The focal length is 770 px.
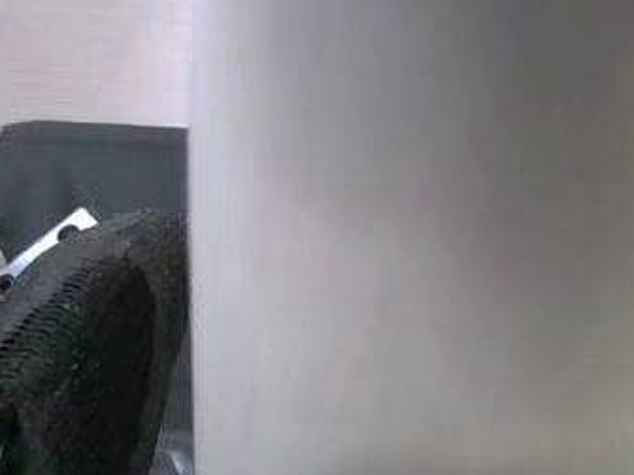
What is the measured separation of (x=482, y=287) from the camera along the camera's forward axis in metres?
0.054

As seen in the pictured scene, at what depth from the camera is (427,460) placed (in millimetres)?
65

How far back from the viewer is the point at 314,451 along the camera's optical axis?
67 millimetres

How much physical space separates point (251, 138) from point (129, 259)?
3.3cm

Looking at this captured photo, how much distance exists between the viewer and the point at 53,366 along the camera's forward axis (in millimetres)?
70

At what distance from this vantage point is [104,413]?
7.6cm

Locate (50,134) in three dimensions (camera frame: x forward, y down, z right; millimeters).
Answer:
(489, -65, -167)

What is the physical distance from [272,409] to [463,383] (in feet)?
0.055

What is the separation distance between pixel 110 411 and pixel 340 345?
2.9 cm

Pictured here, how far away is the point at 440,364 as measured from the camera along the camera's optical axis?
0.058 metres

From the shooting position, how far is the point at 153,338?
0.278 ft

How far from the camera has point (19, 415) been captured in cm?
6.6

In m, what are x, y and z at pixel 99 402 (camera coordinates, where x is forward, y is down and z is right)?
(0.076, 0.015, -0.020)

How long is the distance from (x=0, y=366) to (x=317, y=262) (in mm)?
30

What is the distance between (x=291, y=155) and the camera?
0.053 meters

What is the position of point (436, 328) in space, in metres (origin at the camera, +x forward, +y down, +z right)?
(0.057, 0.007, 0.009)

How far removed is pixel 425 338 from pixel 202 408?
26 mm
